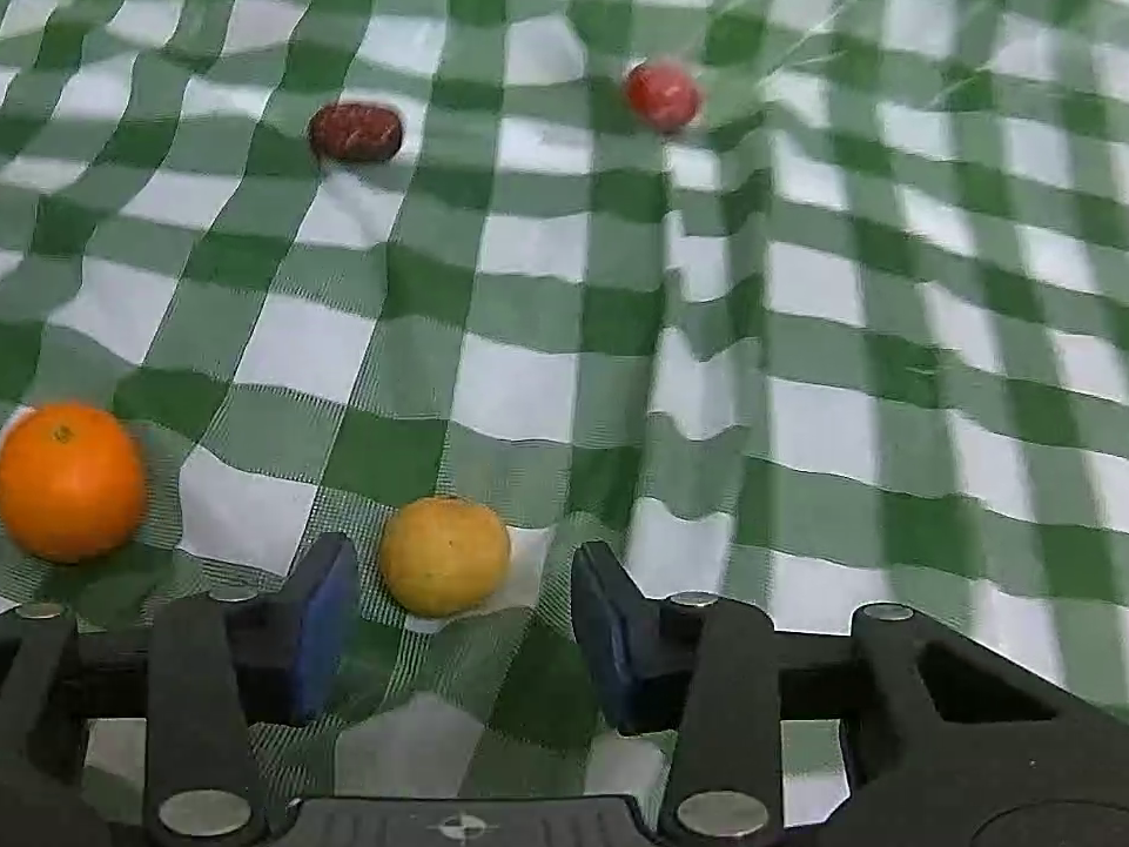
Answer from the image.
Work out how far the yellowish fruit @ (444,549) is from the camera's viewpoint. (in cm) Use a full sentence.
Answer:
The camera's distance to the yellowish fruit @ (444,549) comes out to 18 centimeters.
Report the depth value at the orange fruit @ (72,479). (in cm) Use a full sentence.
Answer:
Along the camera's viewing axis, the orange fruit @ (72,479) is 18 centimeters out.
Not the length, the width: how wide is the yellowish fruit @ (444,549)? (in cm) Use a full sentence.
Answer:
Width-wise, the yellowish fruit @ (444,549) comes in at 3 centimeters.
